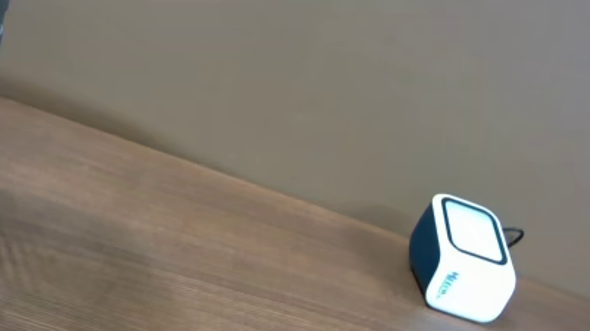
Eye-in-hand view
<question>Which image half, left or right, should the arm drop a lid in so it is on the other side from the white box-shaped scanner?</question>
<answer>left</answer>
<question>Sliding the white box-shaped scanner straight sideways out of the frame, which way is the shorter trip, left or right?</question>
<answer>right</answer>
